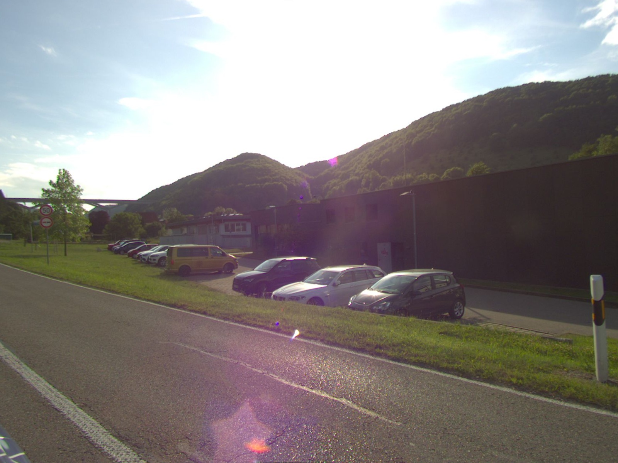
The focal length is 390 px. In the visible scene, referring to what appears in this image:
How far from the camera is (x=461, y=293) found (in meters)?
12.0

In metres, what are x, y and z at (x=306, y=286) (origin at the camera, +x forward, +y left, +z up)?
(12.98, 0.09, -1.80)

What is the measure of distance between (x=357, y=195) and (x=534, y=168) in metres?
12.7

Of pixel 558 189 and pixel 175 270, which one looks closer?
pixel 558 189

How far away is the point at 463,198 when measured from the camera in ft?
73.0

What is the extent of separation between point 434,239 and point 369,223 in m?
5.84

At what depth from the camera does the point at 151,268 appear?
2948 cm

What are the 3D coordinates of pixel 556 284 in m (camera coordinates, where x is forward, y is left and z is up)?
(18.49, -11.45, -2.38)

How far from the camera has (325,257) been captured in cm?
3359

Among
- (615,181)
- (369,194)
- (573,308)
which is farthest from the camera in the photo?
(369,194)

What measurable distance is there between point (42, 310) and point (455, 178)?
2100cm

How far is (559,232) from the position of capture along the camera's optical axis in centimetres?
1838

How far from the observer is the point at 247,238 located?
55.5 m

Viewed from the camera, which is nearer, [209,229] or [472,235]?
[472,235]

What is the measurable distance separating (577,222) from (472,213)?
512 centimetres

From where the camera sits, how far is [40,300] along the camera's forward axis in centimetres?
854

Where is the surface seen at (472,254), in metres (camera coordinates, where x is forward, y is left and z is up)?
(22.00, -9.08, -1.24)

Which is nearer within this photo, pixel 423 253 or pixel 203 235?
pixel 423 253

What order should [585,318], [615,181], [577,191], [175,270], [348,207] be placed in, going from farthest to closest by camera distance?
[348,207]
[175,270]
[577,191]
[615,181]
[585,318]

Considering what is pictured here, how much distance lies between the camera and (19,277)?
44.6 ft

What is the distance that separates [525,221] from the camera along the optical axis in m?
19.6

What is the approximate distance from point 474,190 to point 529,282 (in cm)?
543

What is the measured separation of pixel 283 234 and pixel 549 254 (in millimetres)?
20181
